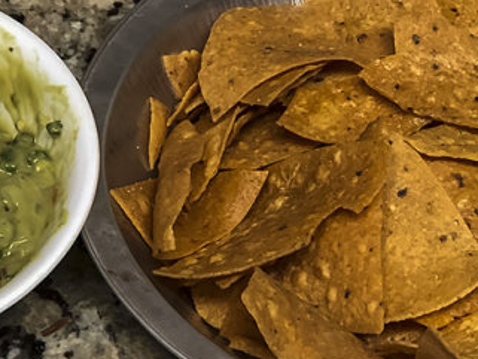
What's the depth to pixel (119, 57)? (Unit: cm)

about 68.9 cm

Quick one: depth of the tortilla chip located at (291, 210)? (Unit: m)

about 0.647 m

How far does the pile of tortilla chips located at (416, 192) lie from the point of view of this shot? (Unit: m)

about 0.643 m

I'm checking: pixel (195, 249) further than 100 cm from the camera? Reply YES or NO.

NO

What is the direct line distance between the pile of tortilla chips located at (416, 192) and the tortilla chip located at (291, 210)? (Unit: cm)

about 4.3 cm

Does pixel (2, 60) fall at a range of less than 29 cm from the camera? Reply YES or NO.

NO

